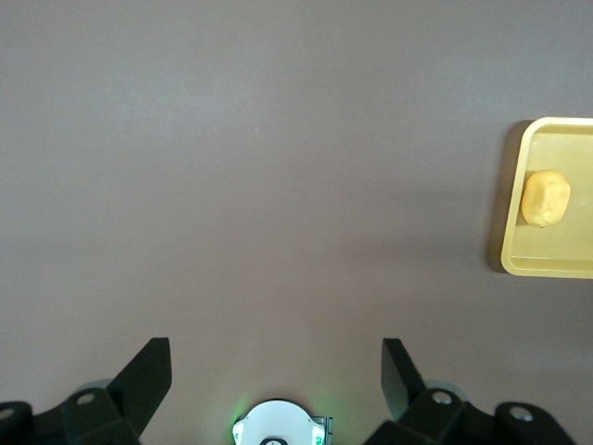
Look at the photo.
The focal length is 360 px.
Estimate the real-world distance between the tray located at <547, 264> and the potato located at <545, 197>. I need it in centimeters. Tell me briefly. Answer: Just about 13.4 centimeters.
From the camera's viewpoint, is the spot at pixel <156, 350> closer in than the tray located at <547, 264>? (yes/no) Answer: yes
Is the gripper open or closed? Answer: The gripper is open.
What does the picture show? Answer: A plain grey surface with a pale yellow tray holding a rounded yellow item at the right, and black gripper fingers and a white domed device along the bottom edge.
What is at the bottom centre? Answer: It is a white, dome-shaped device with green lights.
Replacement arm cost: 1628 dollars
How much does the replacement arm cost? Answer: 1628 dollars
